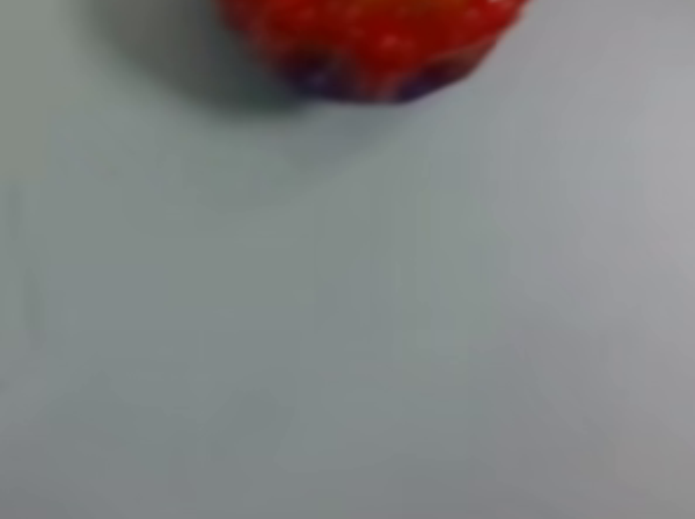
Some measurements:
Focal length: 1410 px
The surface at 12,108 appears at a camera distance of 30.3 cm.
Seen from the camera, the surface at 389,227 lies at a depth of 32.9 cm.
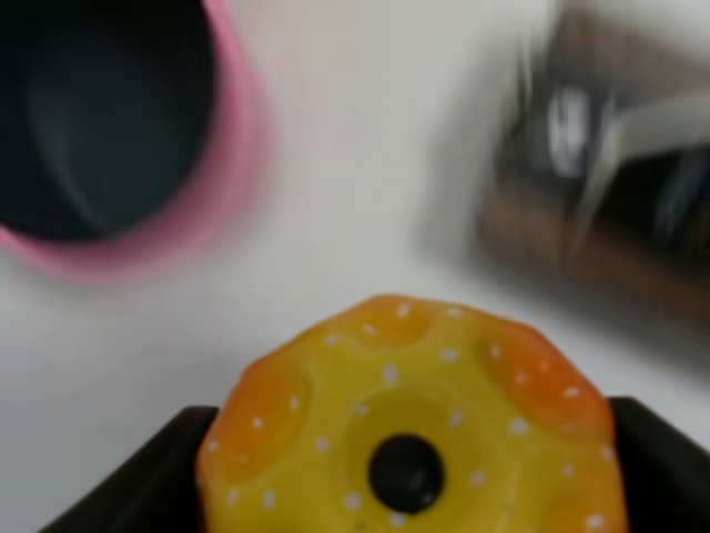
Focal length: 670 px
The surface at 645,30 appears at a camera distance of 21.3 cm.
Seen from the camera, the pink plastic saucepan seen at 240,134 lies at a depth of 21.4 cm.
